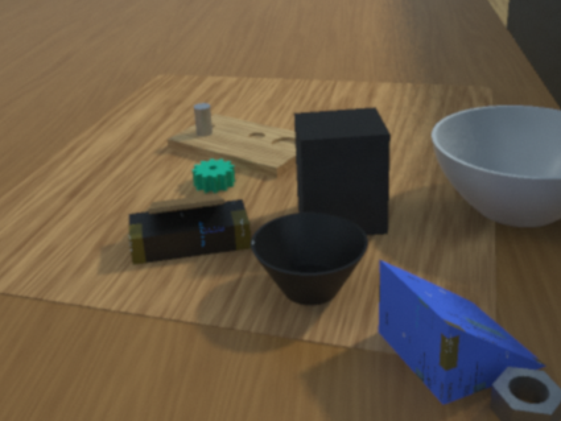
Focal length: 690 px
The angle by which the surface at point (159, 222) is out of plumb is 90°.
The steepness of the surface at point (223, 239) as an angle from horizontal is 90°.
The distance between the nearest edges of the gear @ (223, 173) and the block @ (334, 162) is 71 mm.
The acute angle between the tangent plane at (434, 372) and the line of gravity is 0°.
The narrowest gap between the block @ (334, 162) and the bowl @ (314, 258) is 24 mm.
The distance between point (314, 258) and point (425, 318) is 134 mm.
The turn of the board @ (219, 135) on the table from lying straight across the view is 34°.
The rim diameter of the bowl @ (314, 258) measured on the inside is 76 mm.
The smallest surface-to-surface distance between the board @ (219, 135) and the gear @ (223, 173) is 19 mm.
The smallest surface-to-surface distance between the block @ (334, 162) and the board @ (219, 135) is 57 mm.
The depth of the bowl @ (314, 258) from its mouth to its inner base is 33 mm.
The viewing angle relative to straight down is 60°.
